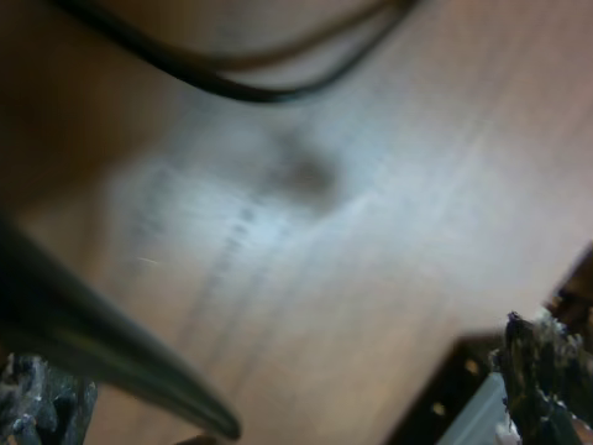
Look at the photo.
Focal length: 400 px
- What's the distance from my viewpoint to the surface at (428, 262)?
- Approximately 14.7 centimeters
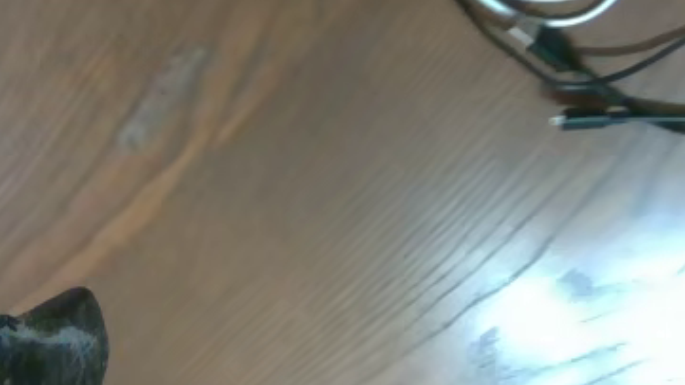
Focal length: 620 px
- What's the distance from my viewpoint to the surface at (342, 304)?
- Approximately 37.2 centimeters
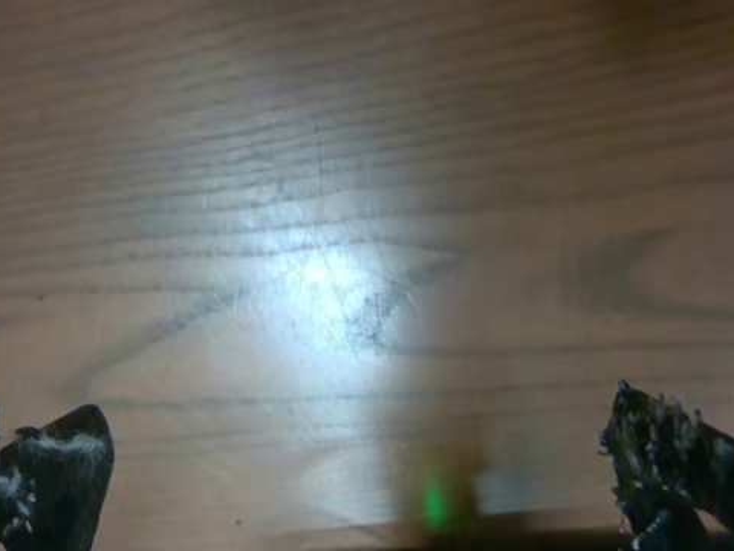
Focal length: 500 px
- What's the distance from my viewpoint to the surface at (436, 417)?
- Approximately 23.4 centimeters
